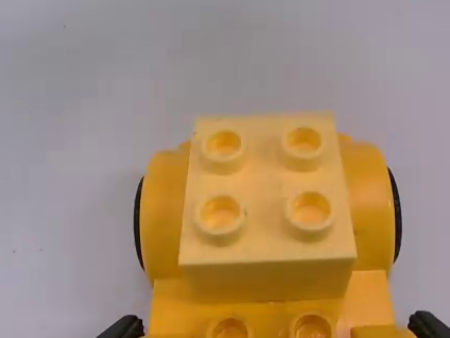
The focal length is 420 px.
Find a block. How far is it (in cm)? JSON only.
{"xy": [265, 231], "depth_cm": 7.6}
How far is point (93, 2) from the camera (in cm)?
19.1
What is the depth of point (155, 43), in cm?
17.3
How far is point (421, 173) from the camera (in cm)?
13.3
